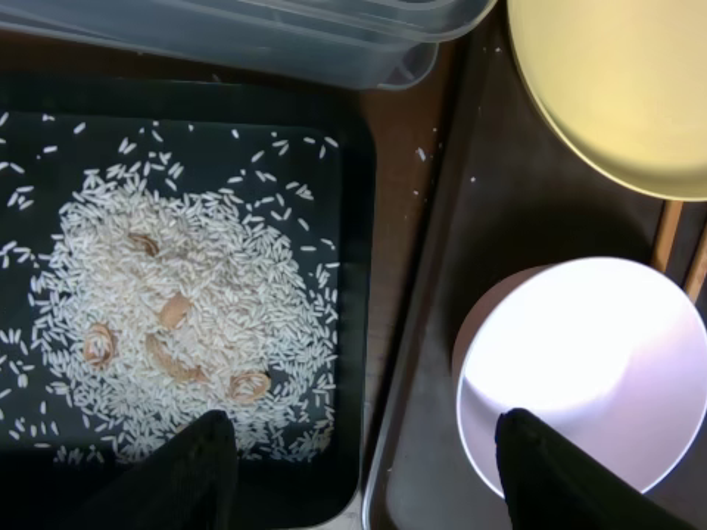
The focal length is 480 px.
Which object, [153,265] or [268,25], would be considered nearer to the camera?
[268,25]

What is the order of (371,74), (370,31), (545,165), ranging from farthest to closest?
(545,165) > (371,74) > (370,31)

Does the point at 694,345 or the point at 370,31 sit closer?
the point at 370,31

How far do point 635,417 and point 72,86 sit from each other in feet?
1.009

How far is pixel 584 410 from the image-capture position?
25.8 centimetres

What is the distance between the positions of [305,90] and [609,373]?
21.5cm

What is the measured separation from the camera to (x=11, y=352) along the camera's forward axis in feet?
0.730

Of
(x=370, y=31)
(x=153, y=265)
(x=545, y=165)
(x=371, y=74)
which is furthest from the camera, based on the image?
(x=545, y=165)

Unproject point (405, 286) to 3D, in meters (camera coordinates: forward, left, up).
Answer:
(0.240, -0.026, -0.011)

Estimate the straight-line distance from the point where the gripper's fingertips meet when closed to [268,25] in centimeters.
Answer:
12.1

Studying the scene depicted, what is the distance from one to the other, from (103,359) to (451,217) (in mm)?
179

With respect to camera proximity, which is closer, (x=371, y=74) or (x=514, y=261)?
(x=371, y=74)

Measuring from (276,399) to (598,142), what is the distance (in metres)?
0.206

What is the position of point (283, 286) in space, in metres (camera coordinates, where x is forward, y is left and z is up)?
(0.230, 0.033, -0.010)

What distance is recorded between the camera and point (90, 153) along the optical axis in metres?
0.213

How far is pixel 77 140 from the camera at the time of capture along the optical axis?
0.695 feet

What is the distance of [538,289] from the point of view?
0.795 ft

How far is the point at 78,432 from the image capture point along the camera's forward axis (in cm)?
23.2

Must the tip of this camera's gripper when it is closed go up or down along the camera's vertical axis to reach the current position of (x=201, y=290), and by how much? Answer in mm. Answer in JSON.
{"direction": "up", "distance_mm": 22}

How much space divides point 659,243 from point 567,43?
0.115 m

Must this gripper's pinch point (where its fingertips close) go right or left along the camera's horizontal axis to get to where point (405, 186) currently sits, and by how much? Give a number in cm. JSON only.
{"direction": "right", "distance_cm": 2.5}

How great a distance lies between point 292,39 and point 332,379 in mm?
157

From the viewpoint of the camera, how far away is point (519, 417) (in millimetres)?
87

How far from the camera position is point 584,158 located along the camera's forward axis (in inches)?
8.58

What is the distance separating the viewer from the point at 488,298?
234 millimetres

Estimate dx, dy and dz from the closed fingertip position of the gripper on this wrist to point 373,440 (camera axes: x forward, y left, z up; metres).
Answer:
(0.153, -0.009, -0.058)

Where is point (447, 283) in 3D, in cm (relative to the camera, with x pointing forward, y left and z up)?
(24.1, -4.7, -0.9)
